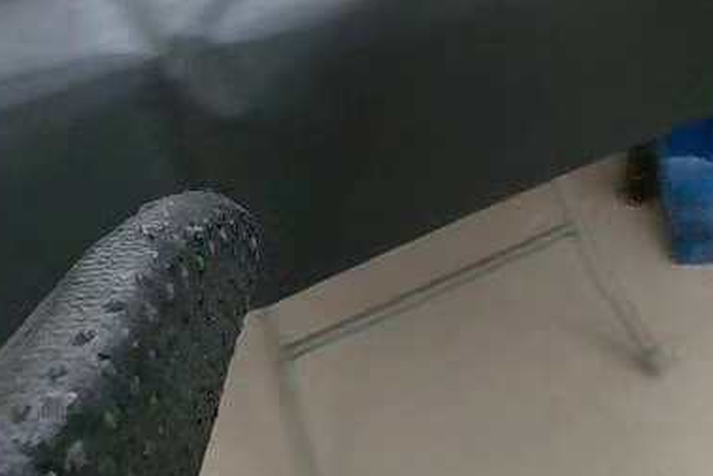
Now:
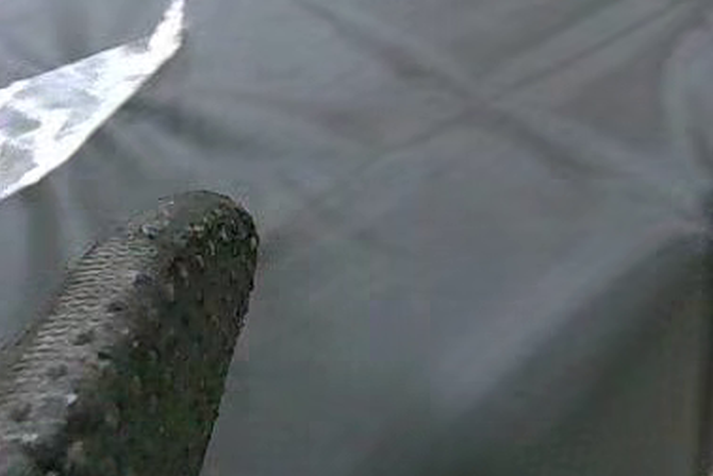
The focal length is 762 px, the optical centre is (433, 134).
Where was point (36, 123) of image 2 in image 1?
out of view
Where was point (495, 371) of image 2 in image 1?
out of view
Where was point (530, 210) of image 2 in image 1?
[79, 28]
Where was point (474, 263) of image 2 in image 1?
[7, 51]
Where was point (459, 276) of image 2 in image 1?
out of view
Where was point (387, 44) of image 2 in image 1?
out of view
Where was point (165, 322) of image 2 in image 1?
on the gripper
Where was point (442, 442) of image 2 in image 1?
out of view
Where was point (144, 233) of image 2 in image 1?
on the gripper
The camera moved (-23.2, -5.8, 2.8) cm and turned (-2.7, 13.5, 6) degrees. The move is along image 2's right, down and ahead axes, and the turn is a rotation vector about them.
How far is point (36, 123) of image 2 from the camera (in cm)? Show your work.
In image 1: out of view, so can't triangulate
Depth by eye ≈ 24.0 cm
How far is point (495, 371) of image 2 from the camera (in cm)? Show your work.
In image 1: out of view, so can't triangulate
Depth by eye ≈ 18.6 cm
